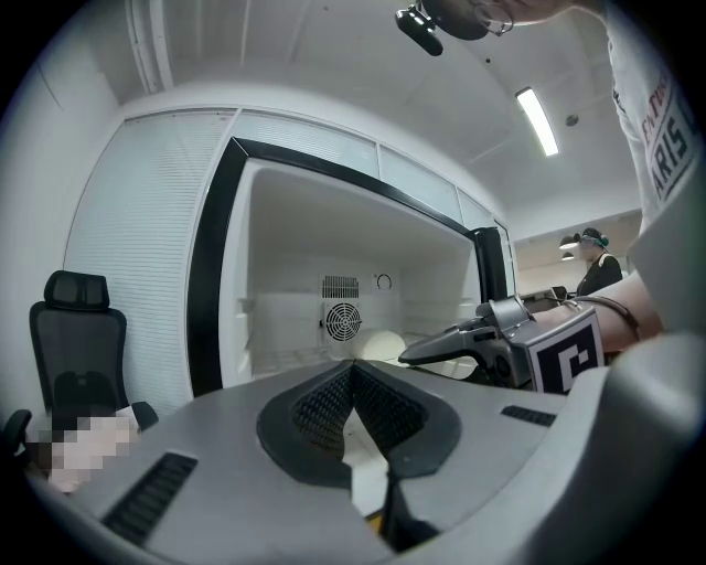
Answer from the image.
the fan grille at x=342, y=320 breadth: 78 millimetres
